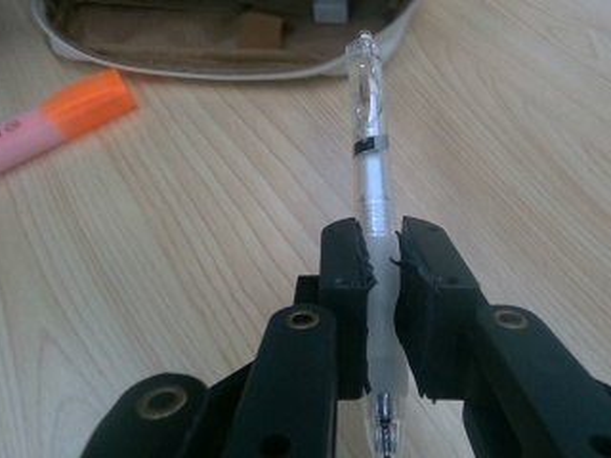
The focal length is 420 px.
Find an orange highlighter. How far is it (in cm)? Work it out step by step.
Position in the image: (92, 100)
Opposite edges: (19, 115), (37, 153)
Size in the image = sqrt((37 - 19)^2 + (153 - 115)^2) = 42 px
True size ≈ 2.0 cm
Depth = focal length * true size / size in the image = 420 * 2.0 / 42 = 20.0 cm
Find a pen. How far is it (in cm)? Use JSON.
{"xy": [365, 67], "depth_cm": 12.6}
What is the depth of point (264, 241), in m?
0.177
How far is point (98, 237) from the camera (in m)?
0.184
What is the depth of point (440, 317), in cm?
7.2
